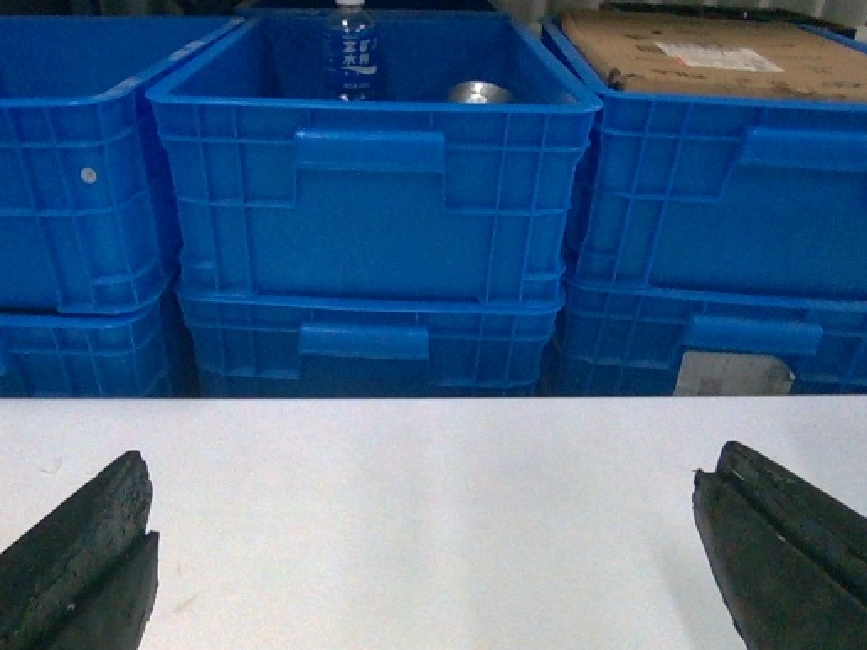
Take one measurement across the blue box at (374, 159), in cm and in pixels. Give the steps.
Actual span ≈ 28.6 cm
Edge pixels: (170, 159), (578, 159)
Apparent span = 578 - 170 = 408 px
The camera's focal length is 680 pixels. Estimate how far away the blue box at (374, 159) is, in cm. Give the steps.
Distance = focal length × actual span / apparent span = 680 × 28.6 / 408 = 47.7 cm
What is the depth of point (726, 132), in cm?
48.9
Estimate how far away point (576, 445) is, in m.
0.470
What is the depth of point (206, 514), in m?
0.415
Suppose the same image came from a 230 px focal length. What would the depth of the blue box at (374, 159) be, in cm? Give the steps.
Distance = focal length × actual span / apparent span = 230 × 28.6 / 408 = 16.1 cm
